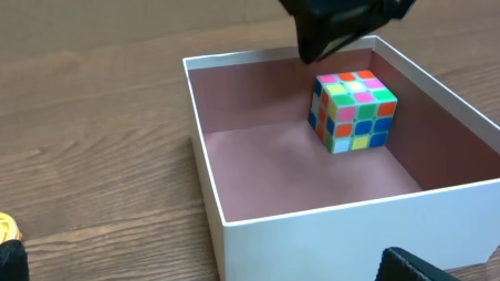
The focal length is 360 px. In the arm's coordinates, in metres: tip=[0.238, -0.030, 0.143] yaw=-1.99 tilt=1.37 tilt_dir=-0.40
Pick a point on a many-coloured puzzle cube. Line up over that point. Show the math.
Many-coloured puzzle cube: at (354, 103)
Where the gripper would land: below the image
Offset right in the image ≈ 0.127 m
Offset up in the image ≈ 0.212 m
Image right, in the arm's axes = (cos(yaw), sin(yaw)) = (cos(-1.99), sin(-1.99)) = (-0.407, -0.913)
Image up, in the arm's axes = (-sin(yaw), cos(yaw)) = (0.913, -0.407)
Move = offset right · image right + offset up · image up = 0.127 · (-0.407, -0.913) + 0.212 · (0.913, -0.407) = (0.142, -0.202) m
New position = tip + move = (0.238, -0.030) + (0.142, -0.202) = (0.380, -0.232) m
Distance to move = √(0.142² + (-0.202)²) = 0.247 m
Lined up before the move (within 0.02 m)? 0.247 ≥ 0.02, so no
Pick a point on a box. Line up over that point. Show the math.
Box: at (430, 195)
Where the gripper would land: below the image
Offset right in the image ≈ 0.117 m
Offset up in the image ≈ 0.075 m
Image right, in the arm's axes = (cos(yaw), sin(yaw)) = (cos(-1.99), sin(-1.99)) = (-0.407, -0.913)
Image up, in the arm's axes = (-sin(yaw), cos(yaw)) = (0.913, -0.407)
Move = offset right · image right + offset up · image up = 0.117 · (-0.407, -0.913) + 0.075 · (0.913, -0.407) = (0.021, -0.137) m
New position = tip + move = (0.238, -0.030) + (0.021, -0.137) = (0.259, -0.167) m
Distance to move = √(0.021² + (-0.137)²) = 0.139 m
Lined up before the move (within 0.02 m)? 0.139 ≥ 0.02, so no
